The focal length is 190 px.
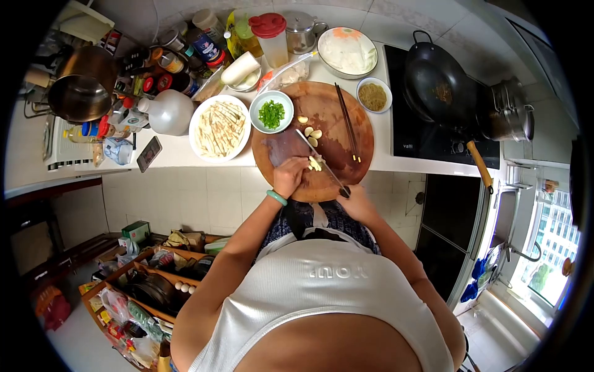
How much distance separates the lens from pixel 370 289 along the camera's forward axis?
208 mm

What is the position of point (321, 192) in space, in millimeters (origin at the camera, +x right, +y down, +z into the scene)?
(81, 27, 570)

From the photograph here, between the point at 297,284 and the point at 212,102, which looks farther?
the point at 212,102

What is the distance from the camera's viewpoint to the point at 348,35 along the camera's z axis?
0.500 meters

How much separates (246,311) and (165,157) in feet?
2.260

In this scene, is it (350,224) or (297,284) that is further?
(350,224)

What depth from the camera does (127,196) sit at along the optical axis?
1.505 metres

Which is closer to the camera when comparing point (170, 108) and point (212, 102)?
point (170, 108)

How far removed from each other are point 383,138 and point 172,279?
48.48 inches

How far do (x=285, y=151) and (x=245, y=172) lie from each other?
0.951 meters

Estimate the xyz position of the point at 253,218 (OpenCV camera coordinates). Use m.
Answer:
(-0.101, 0.086, 0.465)

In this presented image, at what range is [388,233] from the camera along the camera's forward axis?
1.233 feet

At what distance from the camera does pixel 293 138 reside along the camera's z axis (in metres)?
0.553

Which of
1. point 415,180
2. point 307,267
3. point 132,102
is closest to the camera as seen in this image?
point 307,267

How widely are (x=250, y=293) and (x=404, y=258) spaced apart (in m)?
0.318

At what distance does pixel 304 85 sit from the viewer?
1.744ft

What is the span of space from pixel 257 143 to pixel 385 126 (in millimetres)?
438

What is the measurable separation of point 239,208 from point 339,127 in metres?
1.146

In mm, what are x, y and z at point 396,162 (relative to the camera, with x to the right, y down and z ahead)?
(387, -82, 645)

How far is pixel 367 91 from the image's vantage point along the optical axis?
1.762 ft

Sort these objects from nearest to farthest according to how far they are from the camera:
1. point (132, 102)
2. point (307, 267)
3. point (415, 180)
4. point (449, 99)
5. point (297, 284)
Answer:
point (297, 284), point (307, 267), point (132, 102), point (449, 99), point (415, 180)

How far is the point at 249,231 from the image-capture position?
0.429 m

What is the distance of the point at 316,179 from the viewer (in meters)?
0.565
